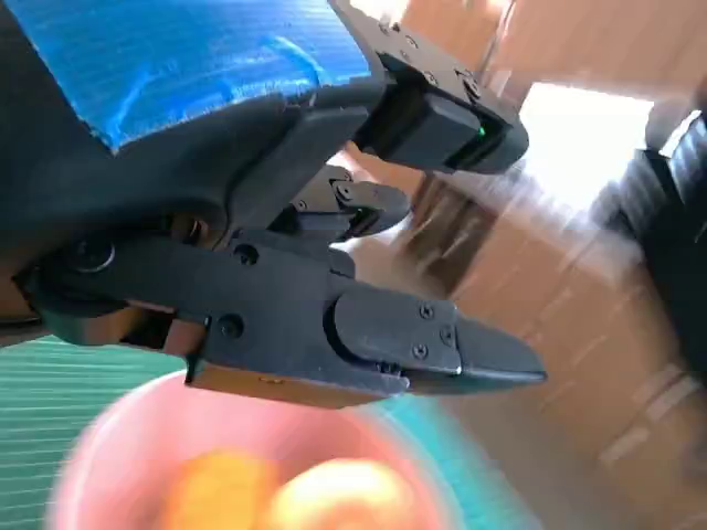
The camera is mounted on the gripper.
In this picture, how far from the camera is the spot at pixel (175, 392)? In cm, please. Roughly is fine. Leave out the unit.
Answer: 26
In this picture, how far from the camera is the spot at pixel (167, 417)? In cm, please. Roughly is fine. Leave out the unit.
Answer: 26
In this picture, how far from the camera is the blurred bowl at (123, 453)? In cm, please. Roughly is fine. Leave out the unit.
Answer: 22
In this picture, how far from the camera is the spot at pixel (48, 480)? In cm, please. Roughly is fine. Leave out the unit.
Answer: 27
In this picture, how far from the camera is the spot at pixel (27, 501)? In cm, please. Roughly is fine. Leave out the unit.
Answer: 25
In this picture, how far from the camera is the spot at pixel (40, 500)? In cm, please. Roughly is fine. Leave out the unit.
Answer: 26
